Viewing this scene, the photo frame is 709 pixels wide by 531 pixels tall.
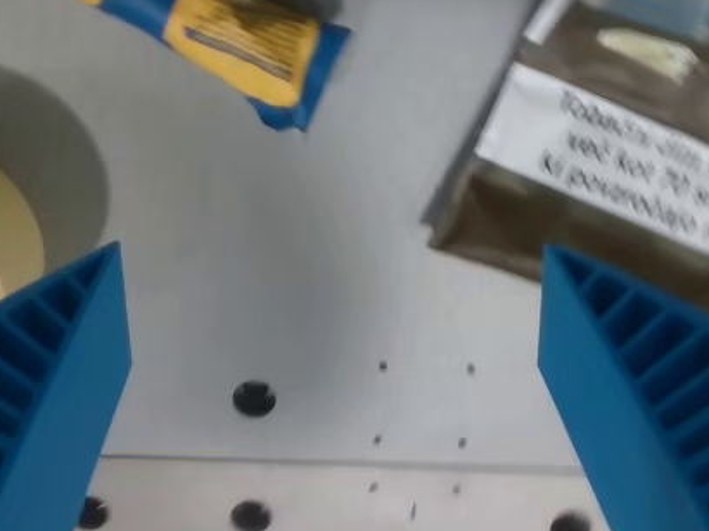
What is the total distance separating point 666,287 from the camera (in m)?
0.405

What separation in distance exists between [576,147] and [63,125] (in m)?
0.187

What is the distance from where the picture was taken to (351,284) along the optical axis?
410 mm

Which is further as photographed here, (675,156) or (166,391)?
(166,391)

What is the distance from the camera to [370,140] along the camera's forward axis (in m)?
0.385

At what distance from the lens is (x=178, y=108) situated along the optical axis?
0.377 m

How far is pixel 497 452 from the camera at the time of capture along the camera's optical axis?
0.446m

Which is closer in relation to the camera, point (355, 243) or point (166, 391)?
point (355, 243)

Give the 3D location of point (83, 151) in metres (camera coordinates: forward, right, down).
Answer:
(0.384, -0.100, -0.042)

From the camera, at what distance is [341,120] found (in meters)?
0.381

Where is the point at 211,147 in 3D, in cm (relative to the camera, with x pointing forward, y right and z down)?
(38.4, -5.3, -4.3)

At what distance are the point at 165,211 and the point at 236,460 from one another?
0.117 m

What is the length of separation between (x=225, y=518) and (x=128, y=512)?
0.137 ft

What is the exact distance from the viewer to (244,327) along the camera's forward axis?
0.417 m

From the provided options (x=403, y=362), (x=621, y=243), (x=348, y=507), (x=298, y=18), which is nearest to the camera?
(x=298, y=18)

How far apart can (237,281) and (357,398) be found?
7.2cm

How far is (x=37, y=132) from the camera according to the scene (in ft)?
1.247

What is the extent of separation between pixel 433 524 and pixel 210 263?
157 mm

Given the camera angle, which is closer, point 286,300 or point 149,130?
point 149,130

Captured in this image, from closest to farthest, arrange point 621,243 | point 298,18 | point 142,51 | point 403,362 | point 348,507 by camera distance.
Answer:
point 298,18, point 142,51, point 621,243, point 403,362, point 348,507

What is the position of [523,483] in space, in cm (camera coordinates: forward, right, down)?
(45.4, 7.3, 9.4)

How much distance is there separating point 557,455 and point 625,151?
13.9cm

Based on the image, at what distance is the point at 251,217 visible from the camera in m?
0.397
